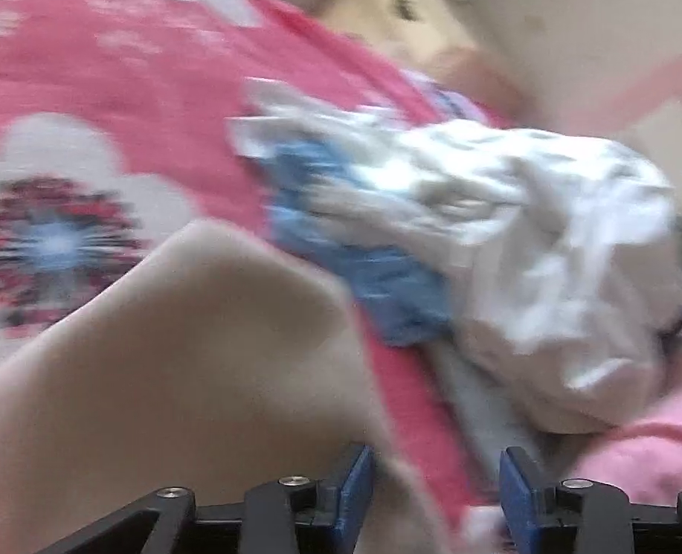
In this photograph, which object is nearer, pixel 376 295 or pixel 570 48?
pixel 376 295

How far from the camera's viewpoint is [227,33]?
628mm

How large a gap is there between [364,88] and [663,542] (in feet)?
2.630

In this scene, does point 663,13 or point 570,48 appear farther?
point 570,48

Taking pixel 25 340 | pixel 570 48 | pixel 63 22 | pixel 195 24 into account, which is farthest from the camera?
pixel 570 48

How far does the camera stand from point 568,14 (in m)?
1.549

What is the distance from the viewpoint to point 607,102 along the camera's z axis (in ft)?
4.644

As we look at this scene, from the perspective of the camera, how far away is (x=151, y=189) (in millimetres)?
419

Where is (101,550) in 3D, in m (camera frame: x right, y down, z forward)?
(-0.043, 0.044, 0.080)

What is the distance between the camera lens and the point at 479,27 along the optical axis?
1.736m

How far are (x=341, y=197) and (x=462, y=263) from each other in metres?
0.133

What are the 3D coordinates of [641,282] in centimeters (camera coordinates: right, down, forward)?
(28.2, 0.2, 46.9)

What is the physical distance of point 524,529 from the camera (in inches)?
3.73

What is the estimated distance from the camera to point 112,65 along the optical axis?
45.9 cm

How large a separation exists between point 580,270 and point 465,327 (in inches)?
4.90

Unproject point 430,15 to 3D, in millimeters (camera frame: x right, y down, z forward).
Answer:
(224, -733, 1412)

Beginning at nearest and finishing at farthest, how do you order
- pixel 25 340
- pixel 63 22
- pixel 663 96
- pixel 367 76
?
pixel 25 340, pixel 63 22, pixel 367 76, pixel 663 96

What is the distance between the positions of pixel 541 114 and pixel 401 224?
130.3 cm

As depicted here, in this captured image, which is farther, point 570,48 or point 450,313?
point 570,48

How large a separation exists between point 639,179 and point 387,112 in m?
0.331

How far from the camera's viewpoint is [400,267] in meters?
0.514

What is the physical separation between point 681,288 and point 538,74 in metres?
1.353

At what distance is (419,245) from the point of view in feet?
1.701
